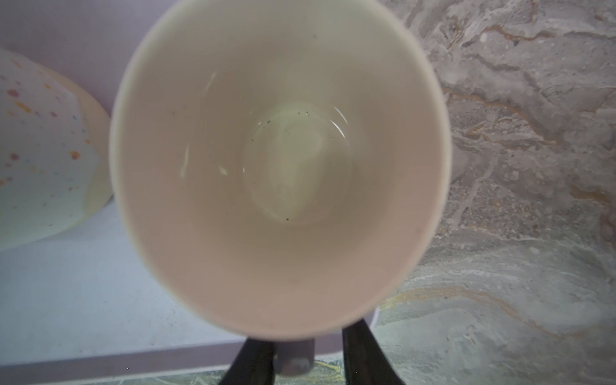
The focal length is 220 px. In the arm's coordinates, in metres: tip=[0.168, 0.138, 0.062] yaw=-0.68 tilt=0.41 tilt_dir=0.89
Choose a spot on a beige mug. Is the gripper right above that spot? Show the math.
Beige mug: pixel (281, 138)
Spot straight below the gripper: (309, 312)
Gap right in the image ≈ -0.017 m
Gap up in the image ≈ 0.077 m
Image right, in the arm's axes = (cos(yaw), sin(yaw)) = (cos(-0.68), sin(-0.68)) = (0.778, -0.629)
Image up, in the arm's axes = (-sin(yaw), cos(yaw)) = (0.629, 0.778)
Move = gap right × image right + gap up × image up = -0.017 × (0.778, -0.629) + 0.077 × (0.629, 0.778) = (0.035, 0.071) m
Goal = tip + move = (0.168, 0.138) + (0.035, 0.071) = (0.203, 0.209) m
Distance to move = √(0.035² + 0.071²) = 0.079 m
Lined up (within 0.02 m)? 0.079 ≥ 0.02, so no
